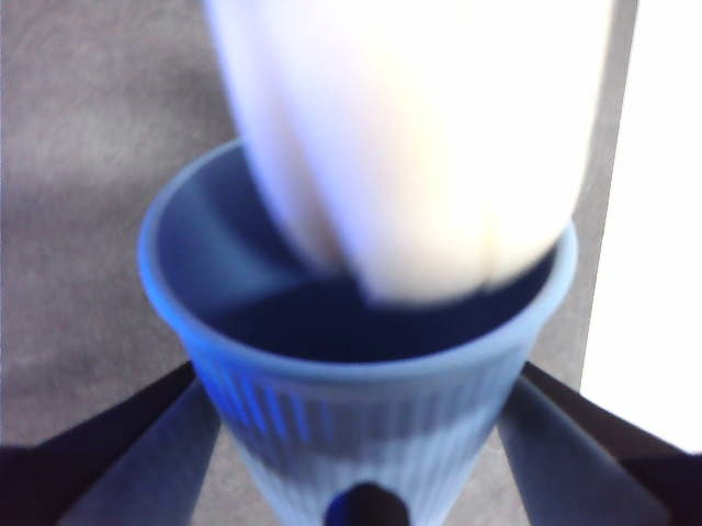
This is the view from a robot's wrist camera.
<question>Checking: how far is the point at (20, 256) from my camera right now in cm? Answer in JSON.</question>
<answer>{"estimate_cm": 16.6}</answer>
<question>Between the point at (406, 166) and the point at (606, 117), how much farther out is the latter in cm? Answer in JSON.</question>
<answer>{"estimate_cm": 49.6}</answer>
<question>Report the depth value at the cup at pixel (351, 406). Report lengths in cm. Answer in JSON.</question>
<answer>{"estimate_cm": 6.9}</answer>
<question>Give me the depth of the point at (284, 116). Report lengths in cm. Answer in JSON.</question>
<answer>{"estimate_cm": 9.7}</answer>
